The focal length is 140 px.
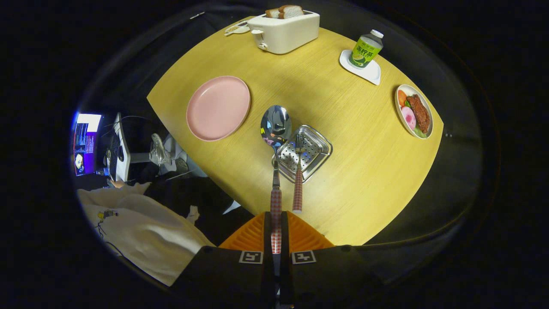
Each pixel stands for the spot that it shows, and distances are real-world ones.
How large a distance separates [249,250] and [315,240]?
48mm

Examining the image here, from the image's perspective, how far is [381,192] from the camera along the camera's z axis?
31.0 cm

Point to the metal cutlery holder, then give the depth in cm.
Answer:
[319, 150], 31.5 cm

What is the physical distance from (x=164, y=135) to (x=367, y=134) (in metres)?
1.604

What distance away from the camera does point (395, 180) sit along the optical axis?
0.303 meters

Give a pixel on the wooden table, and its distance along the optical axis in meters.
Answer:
(364, 171), 0.312 meters

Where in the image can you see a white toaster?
(284, 31)

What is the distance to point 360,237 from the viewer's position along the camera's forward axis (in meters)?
0.323

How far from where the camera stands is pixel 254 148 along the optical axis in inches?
13.19

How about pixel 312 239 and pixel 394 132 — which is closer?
pixel 312 239

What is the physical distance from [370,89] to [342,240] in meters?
0.522

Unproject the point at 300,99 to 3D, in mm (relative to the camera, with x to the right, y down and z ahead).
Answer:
(53, -171, 316)

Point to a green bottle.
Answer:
[365, 49]

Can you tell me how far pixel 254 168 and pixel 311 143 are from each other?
14.9cm

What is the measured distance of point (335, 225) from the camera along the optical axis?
12.90 inches

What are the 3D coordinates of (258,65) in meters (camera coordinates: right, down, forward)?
(-0.059, -0.316, 0.319)

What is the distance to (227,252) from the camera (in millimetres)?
63

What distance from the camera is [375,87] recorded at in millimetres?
289

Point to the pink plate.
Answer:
[218, 107]

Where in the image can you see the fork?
(297,184)

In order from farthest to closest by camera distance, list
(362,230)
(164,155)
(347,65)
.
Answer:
(164,155)
(362,230)
(347,65)

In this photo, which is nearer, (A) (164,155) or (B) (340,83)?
(B) (340,83)

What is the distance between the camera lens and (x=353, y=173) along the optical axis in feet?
1.034
